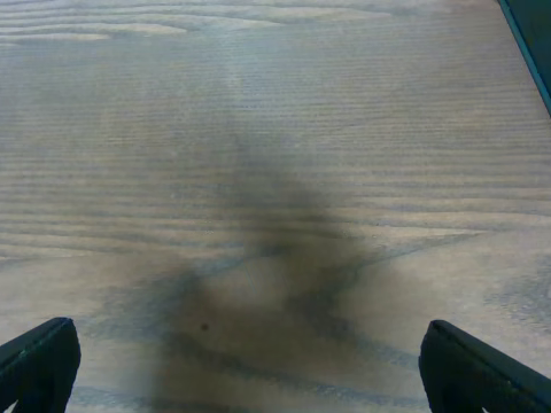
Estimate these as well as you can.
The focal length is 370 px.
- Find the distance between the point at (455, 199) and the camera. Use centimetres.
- 22 centimetres.
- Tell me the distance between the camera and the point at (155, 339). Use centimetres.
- 18 centimetres.
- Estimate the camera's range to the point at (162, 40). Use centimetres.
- 28 centimetres.
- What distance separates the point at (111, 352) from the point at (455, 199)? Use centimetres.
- 21 centimetres.
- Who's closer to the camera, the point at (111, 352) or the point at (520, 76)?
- The point at (111, 352).
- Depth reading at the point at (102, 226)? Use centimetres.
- 21 centimetres.
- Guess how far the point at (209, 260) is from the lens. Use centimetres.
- 20 centimetres.
